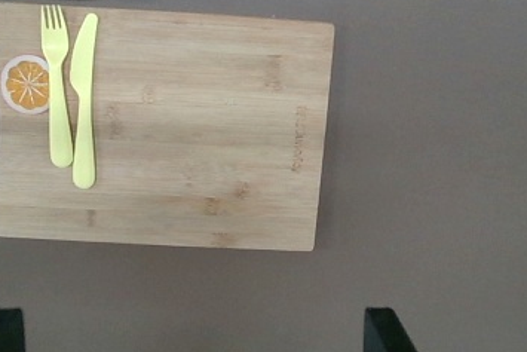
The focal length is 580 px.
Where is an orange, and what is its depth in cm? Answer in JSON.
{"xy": [24, 80], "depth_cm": 55.8}
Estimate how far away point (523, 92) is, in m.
0.597
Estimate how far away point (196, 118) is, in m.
0.573
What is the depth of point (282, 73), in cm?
56.9
